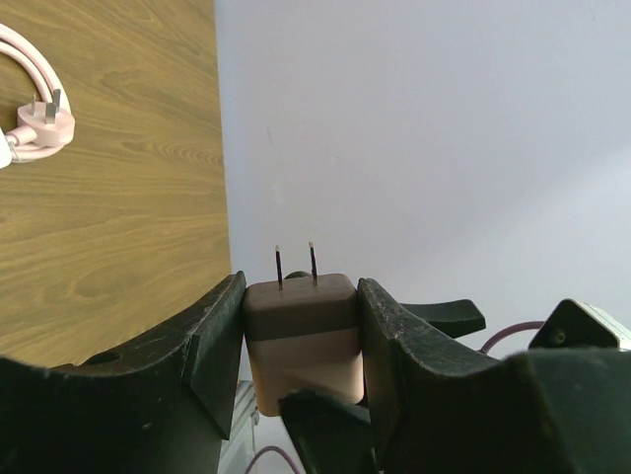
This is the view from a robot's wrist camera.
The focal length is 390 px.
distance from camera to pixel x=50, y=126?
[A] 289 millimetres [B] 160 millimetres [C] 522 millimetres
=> [A]
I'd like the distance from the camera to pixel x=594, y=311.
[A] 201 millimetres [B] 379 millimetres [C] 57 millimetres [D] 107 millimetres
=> [A]
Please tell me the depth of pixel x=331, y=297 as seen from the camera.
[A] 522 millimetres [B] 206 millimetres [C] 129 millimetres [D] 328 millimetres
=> [C]
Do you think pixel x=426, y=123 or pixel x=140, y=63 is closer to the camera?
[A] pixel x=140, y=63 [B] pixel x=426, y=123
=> [A]
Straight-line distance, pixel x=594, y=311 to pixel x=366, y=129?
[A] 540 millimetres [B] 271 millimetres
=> [A]
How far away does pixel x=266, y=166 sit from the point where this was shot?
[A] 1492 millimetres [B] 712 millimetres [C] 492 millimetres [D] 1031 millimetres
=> [B]
